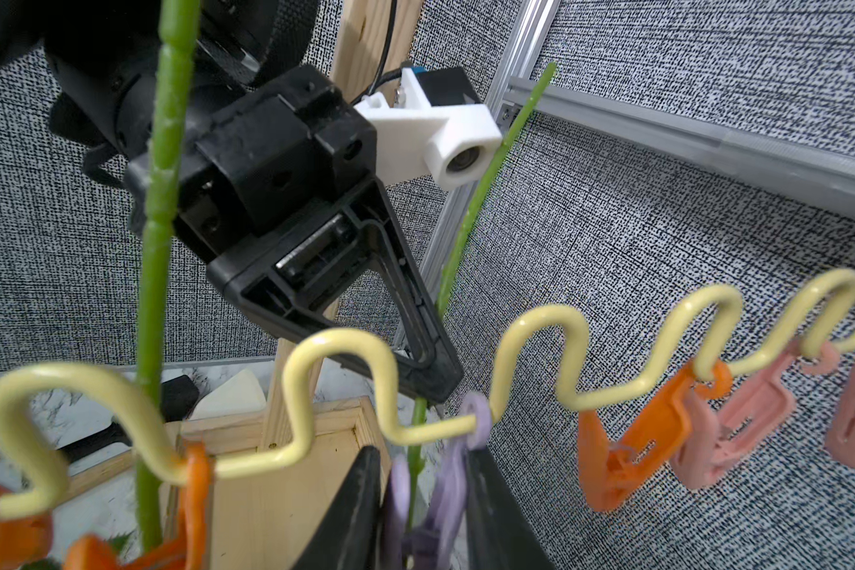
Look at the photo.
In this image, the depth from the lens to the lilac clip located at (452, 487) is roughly 8 centimeters.
